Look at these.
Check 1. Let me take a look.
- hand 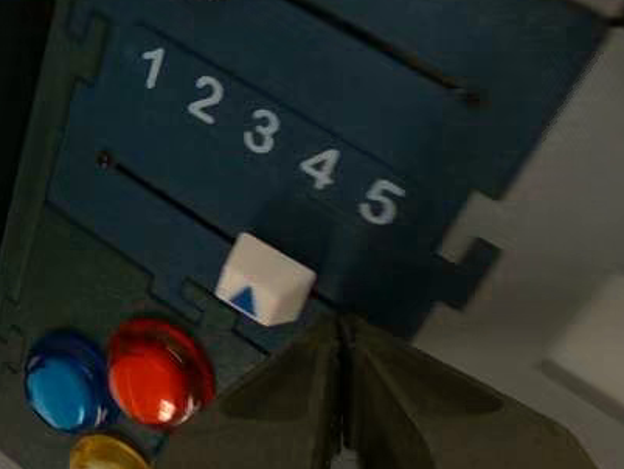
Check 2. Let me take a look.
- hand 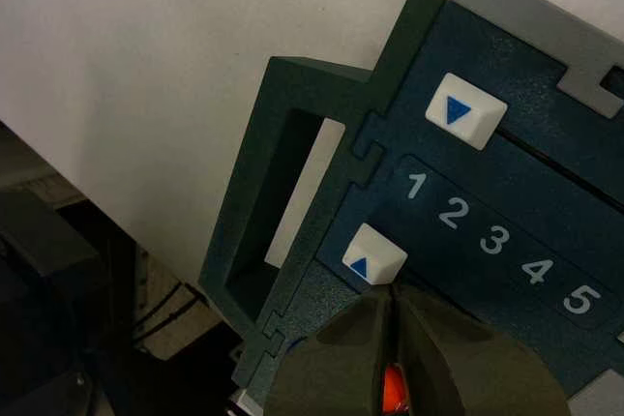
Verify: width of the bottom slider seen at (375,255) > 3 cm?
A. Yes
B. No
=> B
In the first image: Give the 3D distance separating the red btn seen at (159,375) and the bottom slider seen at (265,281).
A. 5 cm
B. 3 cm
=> A
